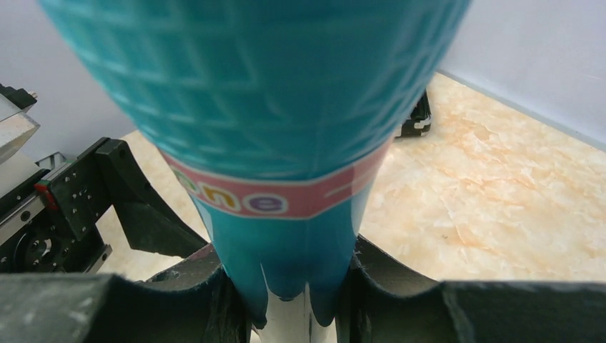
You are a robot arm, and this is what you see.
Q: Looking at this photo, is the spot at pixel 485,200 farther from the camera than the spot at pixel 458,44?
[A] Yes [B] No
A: B
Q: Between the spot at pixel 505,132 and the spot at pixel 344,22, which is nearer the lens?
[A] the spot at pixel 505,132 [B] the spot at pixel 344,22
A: B
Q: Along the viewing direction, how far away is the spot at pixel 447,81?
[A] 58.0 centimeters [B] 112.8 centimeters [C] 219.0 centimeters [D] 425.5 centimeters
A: A
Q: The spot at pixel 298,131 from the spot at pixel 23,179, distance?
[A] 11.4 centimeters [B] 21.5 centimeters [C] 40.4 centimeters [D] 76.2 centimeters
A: B
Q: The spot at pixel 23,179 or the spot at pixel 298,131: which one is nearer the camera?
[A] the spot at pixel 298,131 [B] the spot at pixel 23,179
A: A
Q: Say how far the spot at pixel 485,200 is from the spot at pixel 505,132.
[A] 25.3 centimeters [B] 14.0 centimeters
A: B
